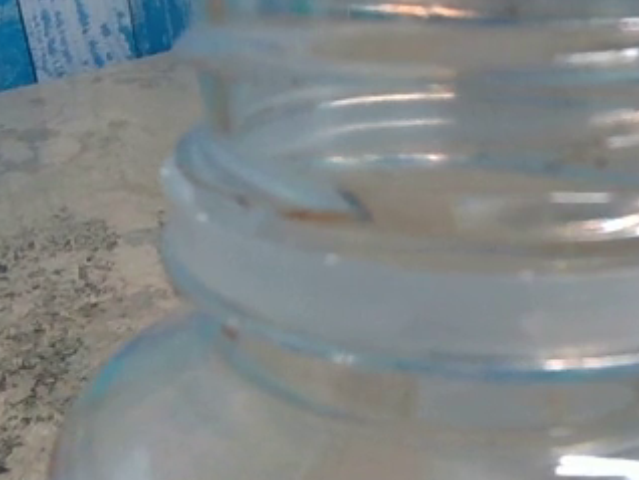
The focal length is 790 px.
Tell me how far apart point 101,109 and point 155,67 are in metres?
0.111

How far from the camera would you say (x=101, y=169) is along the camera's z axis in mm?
443

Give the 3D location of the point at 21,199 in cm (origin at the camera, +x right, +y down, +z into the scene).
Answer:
(-14.2, -1.8, 40.8)

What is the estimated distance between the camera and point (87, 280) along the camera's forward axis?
0.332 meters

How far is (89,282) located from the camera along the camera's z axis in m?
0.330

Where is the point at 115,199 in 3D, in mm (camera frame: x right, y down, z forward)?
(-97, -19, 406)

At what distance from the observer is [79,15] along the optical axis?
639 mm

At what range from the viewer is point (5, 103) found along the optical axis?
558 mm

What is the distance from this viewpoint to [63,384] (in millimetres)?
268

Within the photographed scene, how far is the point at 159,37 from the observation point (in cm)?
70.3

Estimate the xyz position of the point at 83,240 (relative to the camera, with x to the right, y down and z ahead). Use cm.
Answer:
(-10.2, 0.1, 36.6)

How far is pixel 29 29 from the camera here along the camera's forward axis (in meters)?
0.610

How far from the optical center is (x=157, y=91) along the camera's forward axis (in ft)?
1.910
